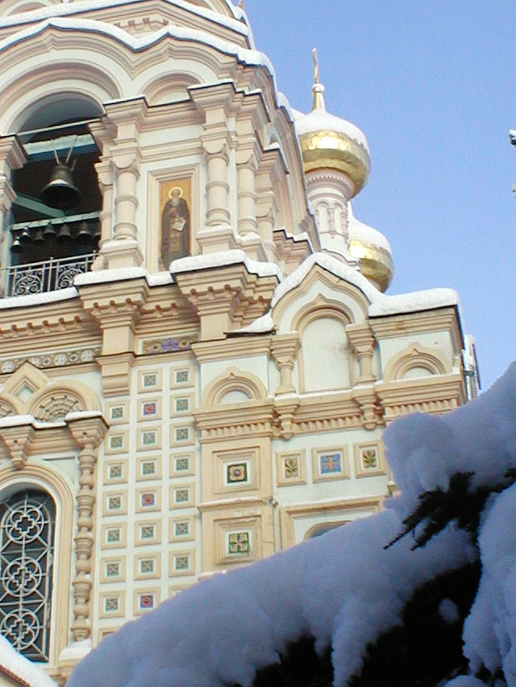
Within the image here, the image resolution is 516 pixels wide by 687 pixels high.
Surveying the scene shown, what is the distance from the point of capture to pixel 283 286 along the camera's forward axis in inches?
433

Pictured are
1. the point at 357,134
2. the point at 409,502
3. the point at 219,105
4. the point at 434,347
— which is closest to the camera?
the point at 409,502

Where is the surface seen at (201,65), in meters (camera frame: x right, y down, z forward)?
(-0.59, -2.94, 12.82)

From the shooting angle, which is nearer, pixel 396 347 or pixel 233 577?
pixel 233 577

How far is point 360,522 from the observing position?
217cm

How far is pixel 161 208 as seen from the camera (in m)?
12.2

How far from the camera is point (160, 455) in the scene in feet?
34.8

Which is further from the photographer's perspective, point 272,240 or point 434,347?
point 272,240

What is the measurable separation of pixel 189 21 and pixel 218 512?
646 centimetres

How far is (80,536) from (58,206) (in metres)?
4.04

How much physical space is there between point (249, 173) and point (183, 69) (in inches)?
58.3

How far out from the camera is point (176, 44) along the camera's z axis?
12895 mm

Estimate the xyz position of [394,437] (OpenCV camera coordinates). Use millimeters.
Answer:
(224, 154, 2045)

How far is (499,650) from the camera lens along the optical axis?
5.81 feet

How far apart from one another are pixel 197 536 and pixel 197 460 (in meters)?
0.69

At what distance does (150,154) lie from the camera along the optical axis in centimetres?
1248

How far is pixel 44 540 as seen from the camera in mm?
10578

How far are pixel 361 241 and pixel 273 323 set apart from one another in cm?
1549

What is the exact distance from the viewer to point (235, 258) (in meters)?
11.1

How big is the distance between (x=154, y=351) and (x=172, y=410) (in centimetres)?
66

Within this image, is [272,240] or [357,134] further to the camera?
[357,134]

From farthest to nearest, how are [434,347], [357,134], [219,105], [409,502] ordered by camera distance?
[357,134], [219,105], [434,347], [409,502]

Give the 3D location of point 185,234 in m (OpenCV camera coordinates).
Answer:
(-0.72, -1.07, 12.01)
